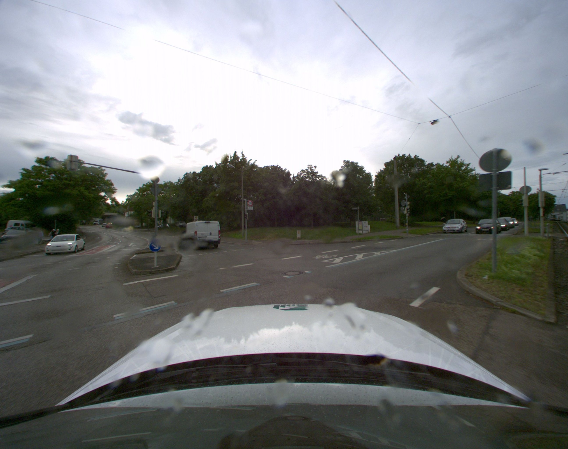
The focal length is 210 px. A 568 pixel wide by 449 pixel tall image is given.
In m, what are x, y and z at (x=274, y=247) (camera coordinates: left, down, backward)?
(1.04, 1.86, -16.63)

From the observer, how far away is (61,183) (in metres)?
35.9

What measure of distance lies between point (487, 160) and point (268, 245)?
49.4ft

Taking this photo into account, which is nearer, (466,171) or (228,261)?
(228,261)

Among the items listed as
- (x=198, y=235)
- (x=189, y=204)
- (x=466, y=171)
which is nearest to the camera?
(x=198, y=235)

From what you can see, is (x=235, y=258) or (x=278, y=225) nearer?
(x=235, y=258)

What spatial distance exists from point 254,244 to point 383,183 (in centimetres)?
2982

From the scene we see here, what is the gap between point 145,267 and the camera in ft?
27.4

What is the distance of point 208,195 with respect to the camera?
118 ft

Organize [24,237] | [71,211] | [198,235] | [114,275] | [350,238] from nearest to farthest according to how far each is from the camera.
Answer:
[114,275], [198,235], [350,238], [24,237], [71,211]

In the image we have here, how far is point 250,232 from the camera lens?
3038cm

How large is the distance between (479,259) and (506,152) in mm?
3250

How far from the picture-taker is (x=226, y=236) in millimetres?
33296

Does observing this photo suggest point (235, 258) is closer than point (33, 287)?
No

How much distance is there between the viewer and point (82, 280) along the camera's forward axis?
708 centimetres

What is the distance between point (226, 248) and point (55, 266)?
30.5 feet

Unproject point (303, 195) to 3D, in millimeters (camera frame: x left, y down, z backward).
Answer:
(-1896, -3282, -25800)

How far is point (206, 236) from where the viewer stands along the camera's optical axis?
16.3 meters

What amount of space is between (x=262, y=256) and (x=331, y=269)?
490 cm

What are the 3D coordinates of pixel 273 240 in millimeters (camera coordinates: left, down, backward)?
(1528, 1796, -22408)

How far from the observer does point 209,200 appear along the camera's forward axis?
34605 mm

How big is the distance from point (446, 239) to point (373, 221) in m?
20.8

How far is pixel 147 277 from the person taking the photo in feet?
22.8
